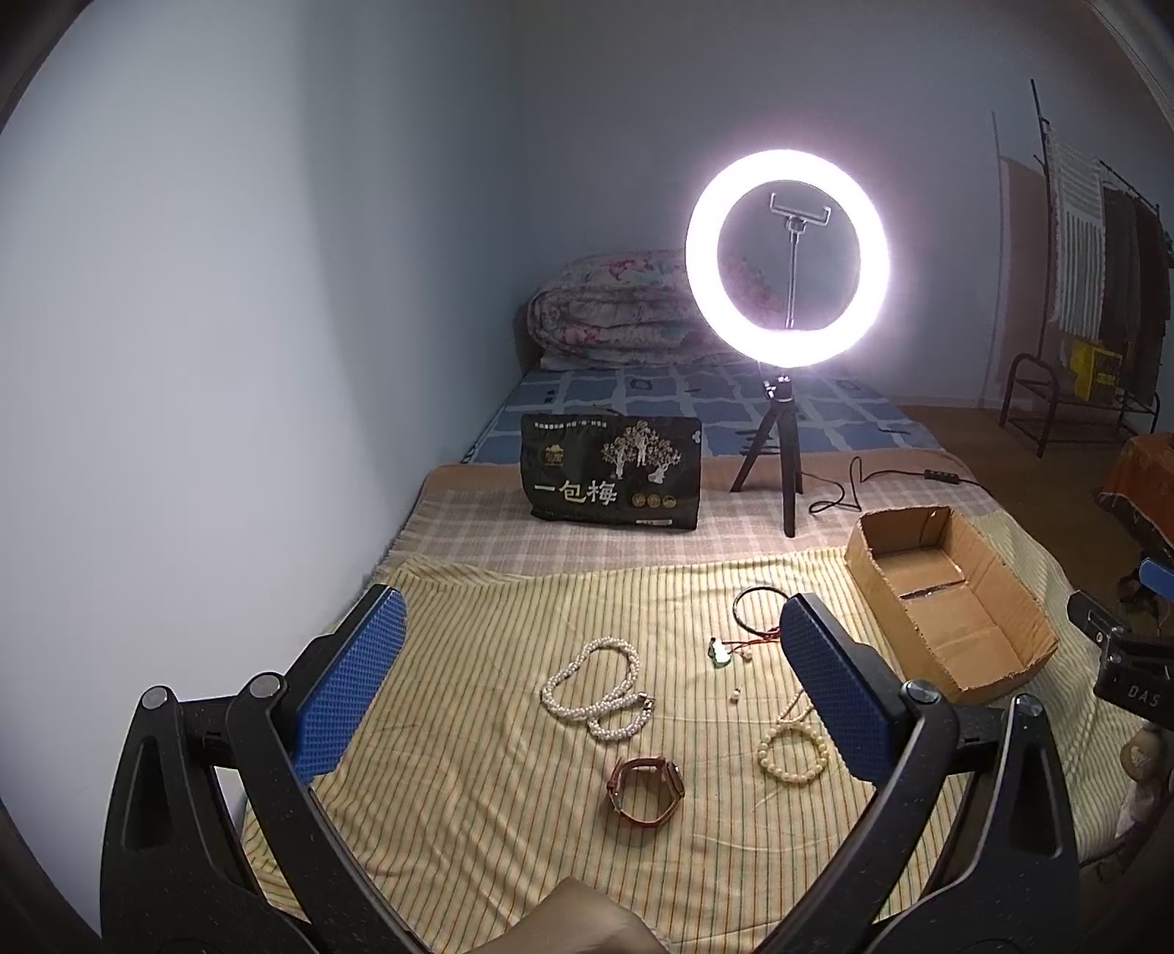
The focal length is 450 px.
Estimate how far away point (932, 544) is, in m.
0.467
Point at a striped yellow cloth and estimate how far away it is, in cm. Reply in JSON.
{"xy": [478, 808], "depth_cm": 27.2}
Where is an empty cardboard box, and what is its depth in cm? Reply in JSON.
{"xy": [947, 602], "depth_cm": 38.2}
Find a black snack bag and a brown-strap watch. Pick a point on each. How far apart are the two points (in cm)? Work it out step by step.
Black snack bag: at (613, 474), depth ≈ 58.1 cm
Brown-strap watch: at (646, 789), depth ≈ 28.4 cm
Difference across the image ≈ 24.1 cm
Depth difference = 58.1 − 28.4 = 29.7 cm
Straight-line distance = √(difference across the image² + depth difference²) = √(24.1² + 29.7²) = 38.2 cm
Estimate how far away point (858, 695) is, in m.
0.067
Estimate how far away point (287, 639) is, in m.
0.370
